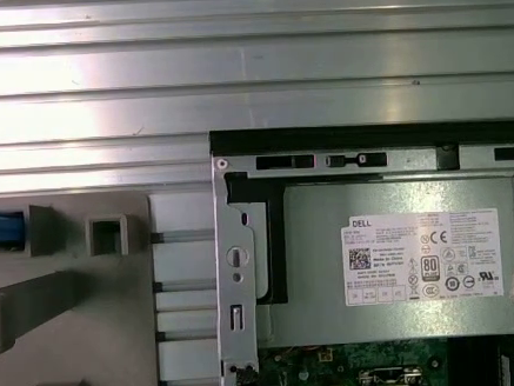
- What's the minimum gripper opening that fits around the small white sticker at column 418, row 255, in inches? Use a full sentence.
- A grasp on the small white sticker at column 418, row 255 requires a jaw opening of about 1.7 inches.
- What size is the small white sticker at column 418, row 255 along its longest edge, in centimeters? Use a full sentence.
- The physical length of the small white sticker at column 418, row 255 comes to roughly 7.6 centimeters.
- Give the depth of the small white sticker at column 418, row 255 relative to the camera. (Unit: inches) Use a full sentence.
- The distance between the lens and the small white sticker at column 418, row 255 is 8.7 inches.
